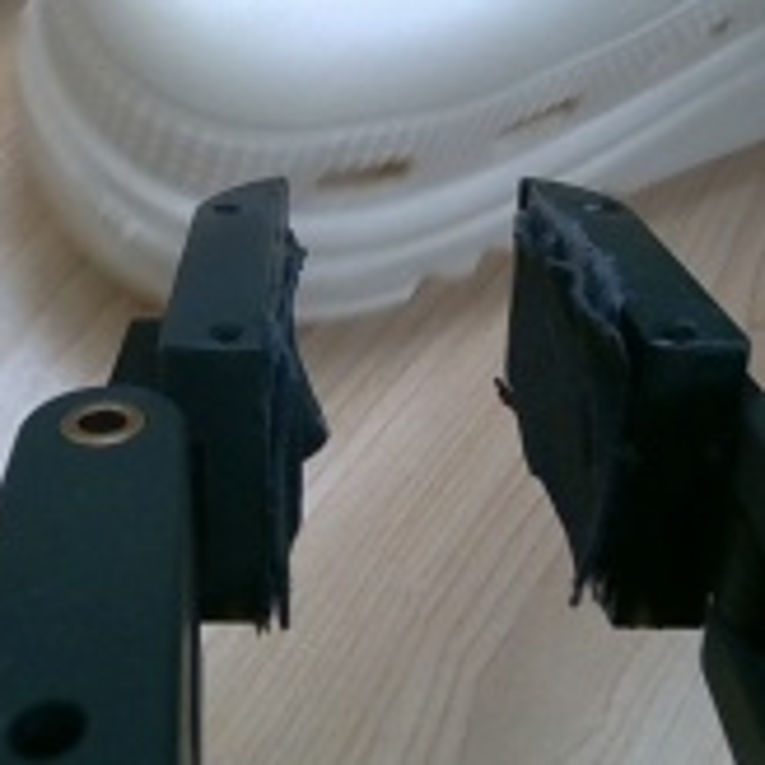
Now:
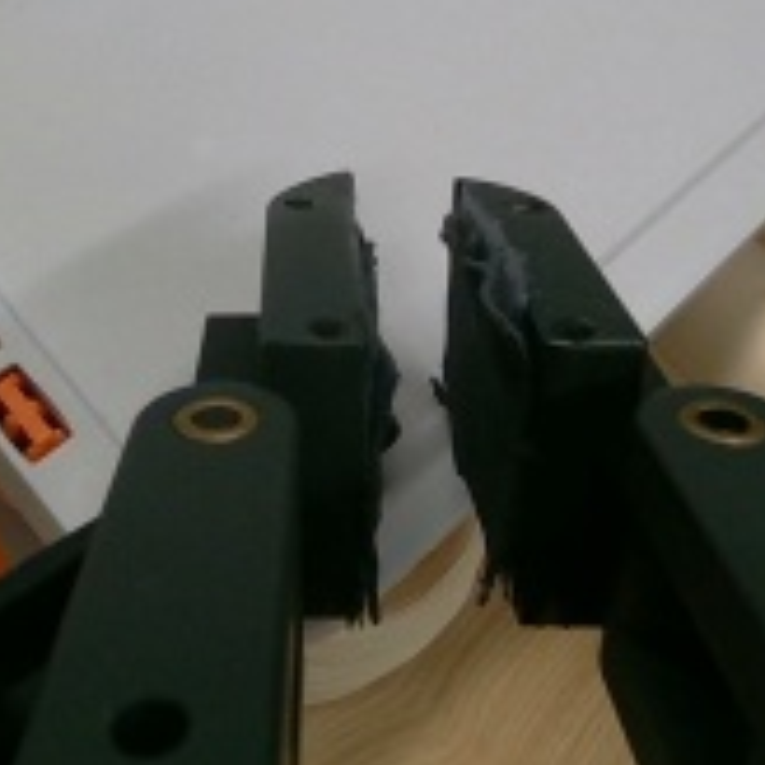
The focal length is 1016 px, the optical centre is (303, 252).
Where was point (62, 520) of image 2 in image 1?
on the gripper
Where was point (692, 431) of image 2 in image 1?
on the gripper
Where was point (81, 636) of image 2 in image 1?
on the gripper
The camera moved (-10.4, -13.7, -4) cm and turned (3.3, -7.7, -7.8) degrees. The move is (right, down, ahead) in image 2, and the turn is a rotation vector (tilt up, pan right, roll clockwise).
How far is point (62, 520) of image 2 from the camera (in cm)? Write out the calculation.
Same point in image 1: it moves with the camera, so can't triangulate
Depth ≈ 8.1 cm
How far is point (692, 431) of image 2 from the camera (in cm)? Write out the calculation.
Same point in image 1: it moves with the camera, so can't triangulate
Depth ≈ 7.2 cm
